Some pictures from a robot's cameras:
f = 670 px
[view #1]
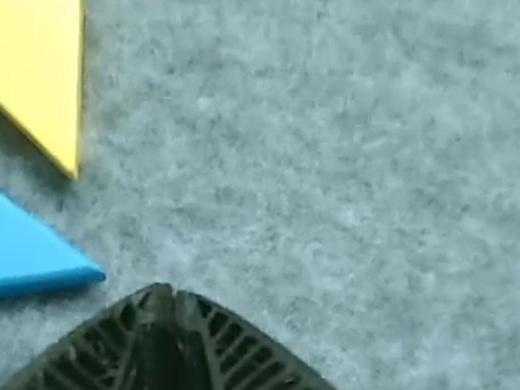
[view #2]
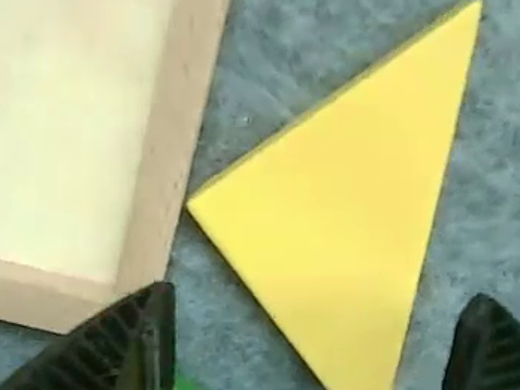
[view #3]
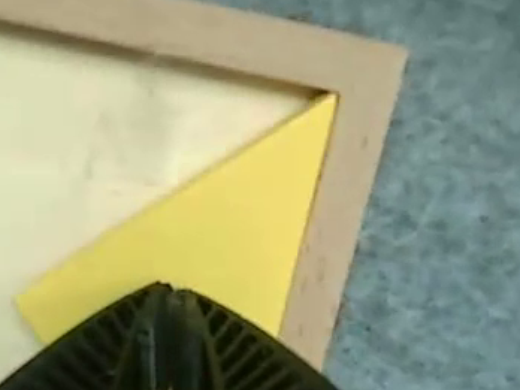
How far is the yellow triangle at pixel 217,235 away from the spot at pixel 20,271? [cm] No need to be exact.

4cm

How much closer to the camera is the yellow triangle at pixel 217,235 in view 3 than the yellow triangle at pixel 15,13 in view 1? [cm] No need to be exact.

5cm

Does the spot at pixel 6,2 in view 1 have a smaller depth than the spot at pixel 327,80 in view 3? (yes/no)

no

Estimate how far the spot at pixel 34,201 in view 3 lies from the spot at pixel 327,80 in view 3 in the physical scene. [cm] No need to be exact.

5cm

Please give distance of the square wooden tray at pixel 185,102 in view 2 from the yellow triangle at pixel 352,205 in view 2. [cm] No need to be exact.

4cm

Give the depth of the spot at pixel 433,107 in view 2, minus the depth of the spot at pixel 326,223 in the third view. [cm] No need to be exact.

2cm

